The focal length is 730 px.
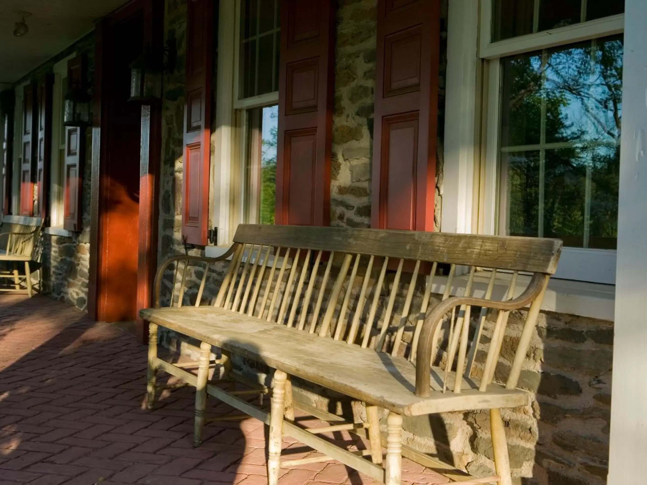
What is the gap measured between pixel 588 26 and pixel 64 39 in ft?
22.8

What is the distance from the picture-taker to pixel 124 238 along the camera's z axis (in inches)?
289

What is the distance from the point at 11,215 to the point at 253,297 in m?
8.19

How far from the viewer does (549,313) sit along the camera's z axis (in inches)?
111

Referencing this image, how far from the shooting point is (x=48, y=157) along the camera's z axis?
9.15m

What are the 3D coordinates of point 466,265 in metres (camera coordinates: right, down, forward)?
(0.57, 0.09, 2.92)

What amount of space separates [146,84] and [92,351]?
7.22ft

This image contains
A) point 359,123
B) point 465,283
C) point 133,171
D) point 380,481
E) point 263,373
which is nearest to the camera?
point 380,481

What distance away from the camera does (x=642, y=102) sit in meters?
2.34

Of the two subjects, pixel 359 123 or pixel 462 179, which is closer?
pixel 462 179

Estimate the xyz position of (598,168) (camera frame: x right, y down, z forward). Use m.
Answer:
(1.07, -0.29, 2.89)

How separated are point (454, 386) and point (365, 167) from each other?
1.69 meters

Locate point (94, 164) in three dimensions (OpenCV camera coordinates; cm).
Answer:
(-231, -78, 733)

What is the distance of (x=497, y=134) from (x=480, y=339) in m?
0.91

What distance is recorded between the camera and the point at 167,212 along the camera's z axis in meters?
6.11

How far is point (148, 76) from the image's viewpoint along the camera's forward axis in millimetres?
5955

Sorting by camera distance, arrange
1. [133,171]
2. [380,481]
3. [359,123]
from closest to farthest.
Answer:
1. [380,481]
2. [359,123]
3. [133,171]

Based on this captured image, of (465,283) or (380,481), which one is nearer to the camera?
(380,481)

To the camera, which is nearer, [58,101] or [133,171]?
[133,171]

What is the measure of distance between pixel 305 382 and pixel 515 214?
1679 millimetres

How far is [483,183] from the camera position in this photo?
331 centimetres

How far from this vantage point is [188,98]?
5.66 m

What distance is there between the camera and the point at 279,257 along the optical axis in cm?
448
